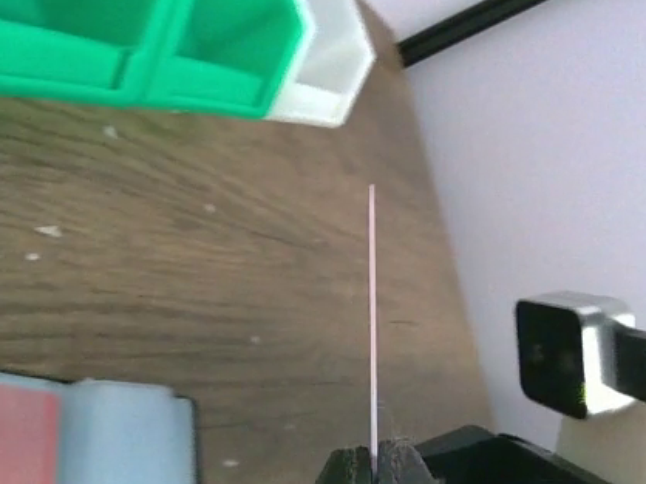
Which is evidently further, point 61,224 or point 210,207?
point 210,207

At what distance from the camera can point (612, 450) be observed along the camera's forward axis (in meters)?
0.208

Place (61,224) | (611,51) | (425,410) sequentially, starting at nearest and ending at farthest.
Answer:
(61,224) → (425,410) → (611,51)

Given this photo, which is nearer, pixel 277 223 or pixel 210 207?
pixel 210 207

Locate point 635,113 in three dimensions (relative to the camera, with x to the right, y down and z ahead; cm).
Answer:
(39.5, -16.2, 73.8)

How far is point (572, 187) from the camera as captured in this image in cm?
76.1

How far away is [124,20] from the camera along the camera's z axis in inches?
11.36

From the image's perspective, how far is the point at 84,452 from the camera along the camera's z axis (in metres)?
0.242

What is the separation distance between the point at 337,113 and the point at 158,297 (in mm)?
248

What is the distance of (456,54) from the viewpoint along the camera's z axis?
892 millimetres

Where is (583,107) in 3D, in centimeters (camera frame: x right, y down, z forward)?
(34.2, -17.7, 77.5)

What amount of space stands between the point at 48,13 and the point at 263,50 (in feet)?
0.433

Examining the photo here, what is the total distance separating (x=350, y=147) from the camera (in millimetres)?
602

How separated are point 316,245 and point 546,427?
431 mm

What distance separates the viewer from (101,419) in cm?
25.3

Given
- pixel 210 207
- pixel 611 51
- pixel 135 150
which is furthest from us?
pixel 611 51

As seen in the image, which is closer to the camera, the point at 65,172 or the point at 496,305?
the point at 65,172

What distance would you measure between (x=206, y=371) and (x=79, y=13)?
189 mm

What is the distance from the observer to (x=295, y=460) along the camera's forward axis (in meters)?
0.369

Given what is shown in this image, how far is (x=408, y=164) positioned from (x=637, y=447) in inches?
22.24

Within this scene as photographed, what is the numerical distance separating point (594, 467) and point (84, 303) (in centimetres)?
22.4

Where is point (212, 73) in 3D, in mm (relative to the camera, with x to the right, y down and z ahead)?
(-61, -94, 347)

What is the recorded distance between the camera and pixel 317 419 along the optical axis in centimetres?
40.2
